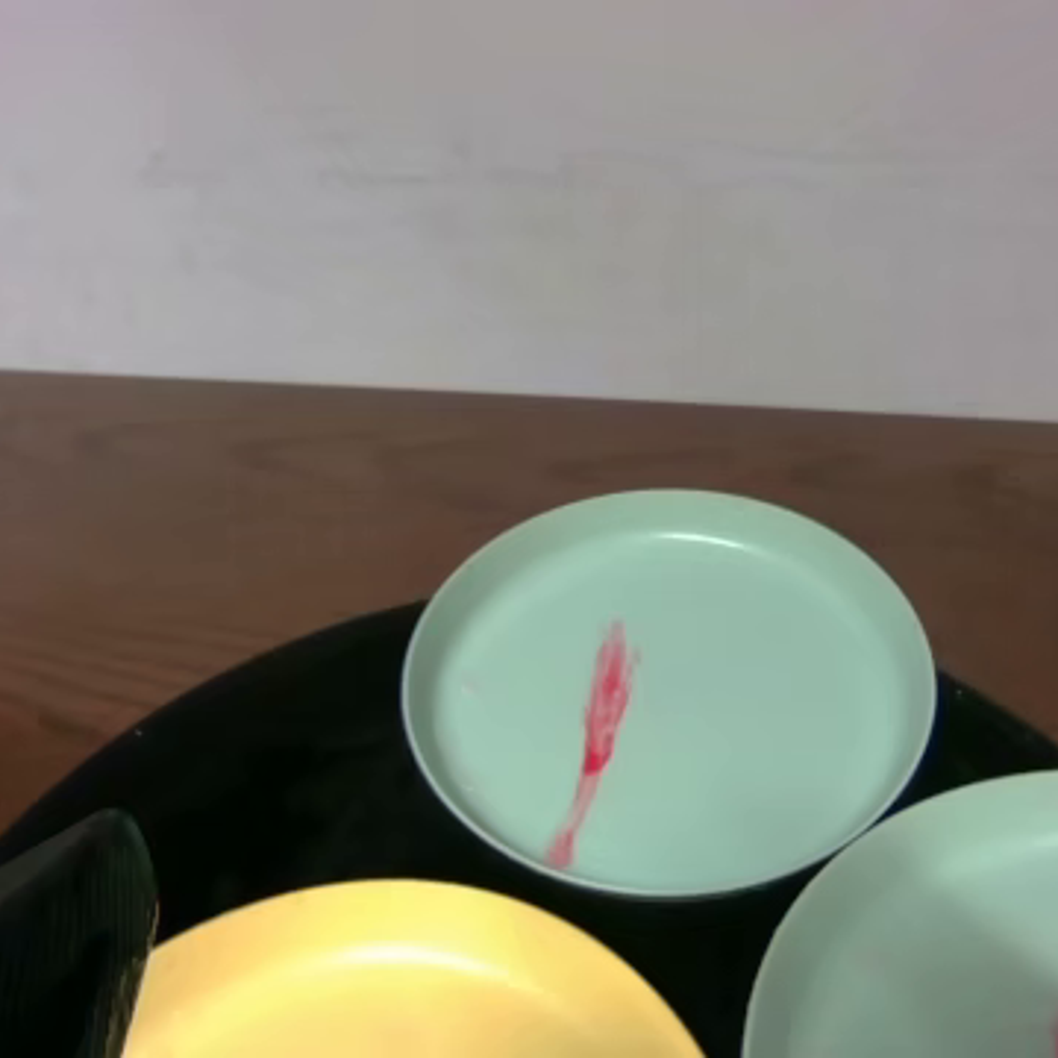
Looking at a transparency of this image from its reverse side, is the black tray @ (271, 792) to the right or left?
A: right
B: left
A
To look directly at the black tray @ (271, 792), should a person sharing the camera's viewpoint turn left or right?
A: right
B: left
B
